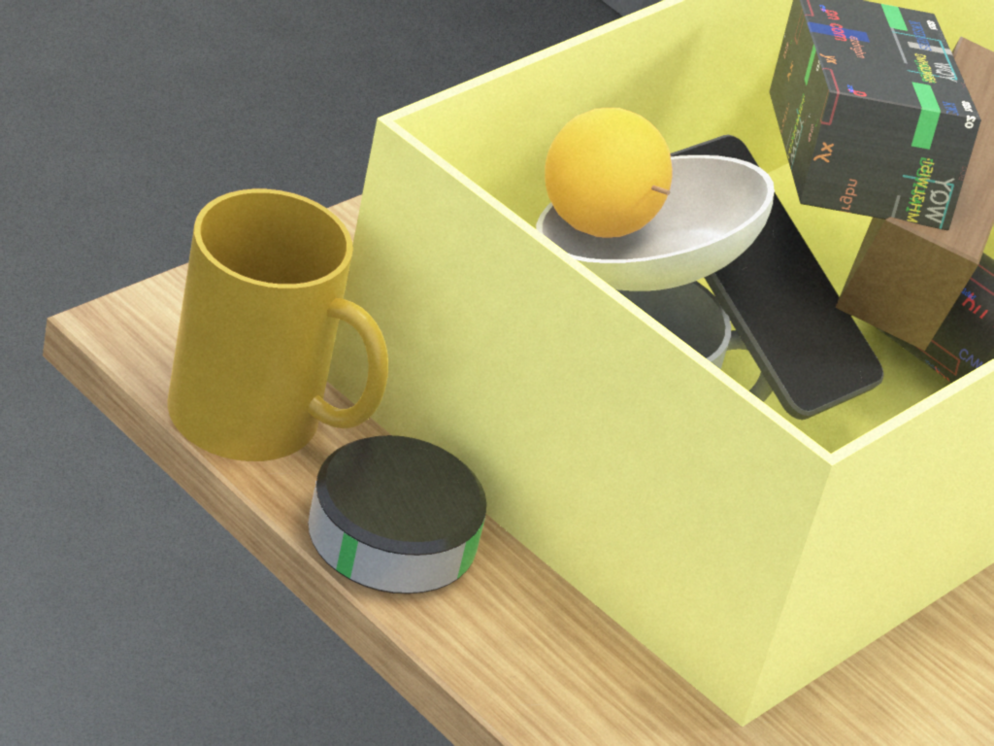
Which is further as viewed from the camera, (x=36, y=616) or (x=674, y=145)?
(x=36, y=616)

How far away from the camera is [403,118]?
4.896 feet

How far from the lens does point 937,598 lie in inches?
61.03

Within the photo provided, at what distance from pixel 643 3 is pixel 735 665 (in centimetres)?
188.1

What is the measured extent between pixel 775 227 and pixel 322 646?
963 mm

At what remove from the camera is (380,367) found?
149.1cm

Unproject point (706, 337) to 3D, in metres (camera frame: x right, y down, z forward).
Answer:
(0.109, -0.018, 1.574)

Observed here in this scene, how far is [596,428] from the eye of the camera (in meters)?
1.45

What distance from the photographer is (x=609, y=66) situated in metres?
1.61

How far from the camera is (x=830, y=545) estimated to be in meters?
1.40

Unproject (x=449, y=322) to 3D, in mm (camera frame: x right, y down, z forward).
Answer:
(-23, -25, 1503)

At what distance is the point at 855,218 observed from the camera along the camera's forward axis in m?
1.79

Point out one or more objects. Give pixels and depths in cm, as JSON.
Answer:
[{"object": "mug", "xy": [266, 330], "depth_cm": 147.9}, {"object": "phone", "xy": [790, 311], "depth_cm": 157.1}]

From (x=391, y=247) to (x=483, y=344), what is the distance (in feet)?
0.23

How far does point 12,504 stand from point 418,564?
1121mm

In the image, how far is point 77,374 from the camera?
1589mm

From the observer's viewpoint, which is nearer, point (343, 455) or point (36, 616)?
point (343, 455)

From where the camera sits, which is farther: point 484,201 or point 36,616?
point 36,616
